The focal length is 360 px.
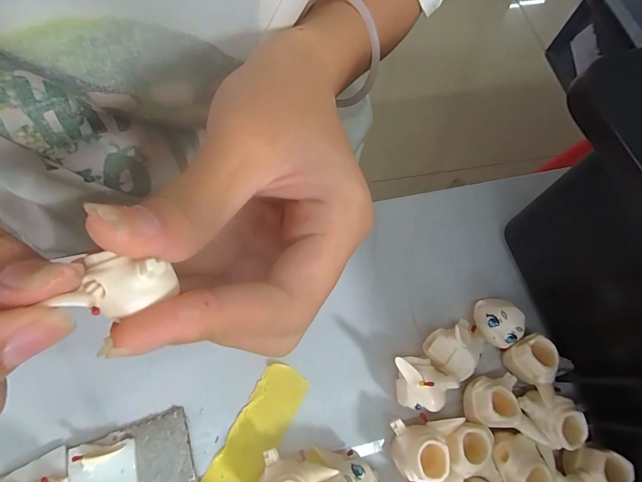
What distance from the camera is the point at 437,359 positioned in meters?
0.146

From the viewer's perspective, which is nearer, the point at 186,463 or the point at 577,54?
the point at 186,463

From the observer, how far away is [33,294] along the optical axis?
0.076 metres

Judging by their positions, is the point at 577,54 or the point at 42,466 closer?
the point at 42,466

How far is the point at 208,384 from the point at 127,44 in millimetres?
165

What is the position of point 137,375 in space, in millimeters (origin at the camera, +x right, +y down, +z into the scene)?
(-76, 55, 148)

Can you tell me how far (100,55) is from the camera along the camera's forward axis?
17.6cm

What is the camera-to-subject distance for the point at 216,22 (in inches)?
6.90

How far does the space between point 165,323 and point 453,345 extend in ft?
0.358

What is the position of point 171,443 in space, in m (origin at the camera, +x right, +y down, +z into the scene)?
(-0.058, 0.078, 0.139)

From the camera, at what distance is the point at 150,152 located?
0.810 feet

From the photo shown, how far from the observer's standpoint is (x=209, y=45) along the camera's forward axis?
0.183 metres

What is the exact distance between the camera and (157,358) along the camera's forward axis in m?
0.151

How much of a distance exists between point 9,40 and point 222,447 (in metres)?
0.199

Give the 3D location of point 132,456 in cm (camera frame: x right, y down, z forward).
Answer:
(-7.1, 8.1, 13.4)

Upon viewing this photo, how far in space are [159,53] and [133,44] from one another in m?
0.012

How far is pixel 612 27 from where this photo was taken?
469mm

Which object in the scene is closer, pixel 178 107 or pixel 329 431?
pixel 329 431

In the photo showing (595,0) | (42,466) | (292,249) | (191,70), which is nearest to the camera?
(292,249)

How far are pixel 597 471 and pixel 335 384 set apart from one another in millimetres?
99

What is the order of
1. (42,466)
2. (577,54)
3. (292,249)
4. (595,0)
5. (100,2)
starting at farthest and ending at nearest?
(577,54) > (595,0) > (100,2) > (42,466) > (292,249)

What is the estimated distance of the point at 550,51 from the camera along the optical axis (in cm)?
60.5

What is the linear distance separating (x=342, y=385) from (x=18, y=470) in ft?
0.403
